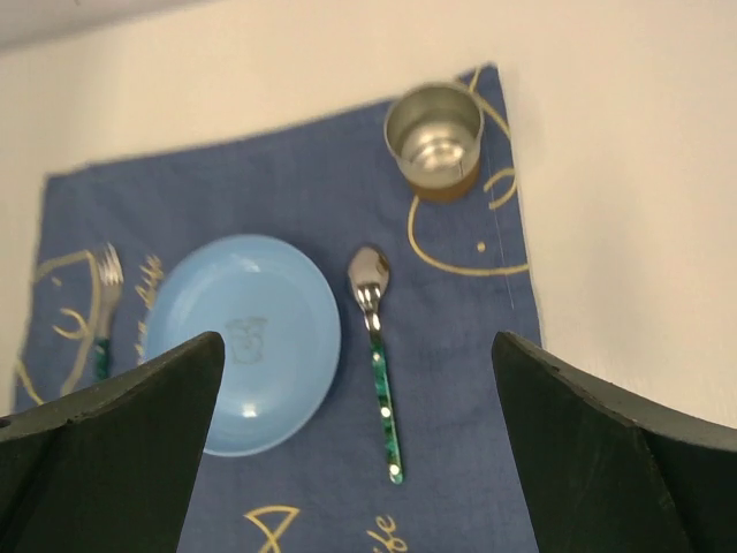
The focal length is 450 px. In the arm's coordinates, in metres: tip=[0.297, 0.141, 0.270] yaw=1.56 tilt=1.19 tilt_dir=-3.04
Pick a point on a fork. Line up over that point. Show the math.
Fork: at (108, 264)
Spot straight below the gripper: (438, 391)
Gap right in the image ~ -0.355 m
Gap up in the image ~ 0.138 m
Image right, in the arm's axes = (cos(yaw), sin(yaw)) = (cos(1.56), sin(1.56)) = (0.011, 1.000)
Image up, in the arm's axes = (-sin(yaw), cos(yaw)) = (-1.000, 0.011)
Move = gap right * image right + gap up * image up = -0.355 * (0.011, 1.000) + 0.138 * (-1.000, 0.011) = (-0.142, -0.353) m
Goal = tip + move = (0.297, 0.141) + (-0.142, -0.353) = (0.155, -0.212) m
Distance to move = sqrt((-0.142)**2 + (-0.353)**2) = 0.380 m
Lined up already (within 0.02 m)? 0.380 >= 0.02, so no
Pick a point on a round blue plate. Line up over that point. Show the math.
Round blue plate: at (251, 288)
Spot straight below the gripper: (438, 391)
Gap right in the image ~ -0.177 m
Gap up in the image ~ 0.099 m
Image right, in the arm's axes = (cos(yaw), sin(yaw)) = (cos(1.56), sin(1.56)) = (0.011, 1.000)
Image up, in the arm's axes = (-sin(yaw), cos(yaw)) = (-1.000, 0.011)
Move = gap right * image right + gap up * image up = -0.177 * (0.011, 1.000) + 0.099 * (-1.000, 0.011) = (-0.101, -0.176) m
Goal = tip + move = (0.297, 0.141) + (-0.101, -0.176) = (0.196, -0.035) m
Distance to move = sqrt((-0.101)**2 + (-0.176)**2) = 0.203 m
Lined up already (within 0.02 m)? 0.203 >= 0.02, so no
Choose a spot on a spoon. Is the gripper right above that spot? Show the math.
Spoon: at (370, 265)
Spot straight below the gripper: (438, 391)
Gap right in the image ~ -0.057 m
Gap up in the image ~ 0.113 m
Image right, in the arm's axes = (cos(yaw), sin(yaw)) = (cos(1.56), sin(1.56)) = (0.011, 1.000)
Image up, in the arm's axes = (-sin(yaw), cos(yaw)) = (-1.000, 0.011)
Move = gap right * image right + gap up * image up = -0.057 * (0.011, 1.000) + 0.113 * (-1.000, 0.011) = (-0.114, -0.056) m
Goal = tip + move = (0.297, 0.141) + (-0.114, -0.056) = (0.183, 0.085) m
Distance to move = sqrt((-0.114)**2 + (-0.056)**2) = 0.127 m
Lined up (within 0.02 m)? 0.127 >= 0.02, so no
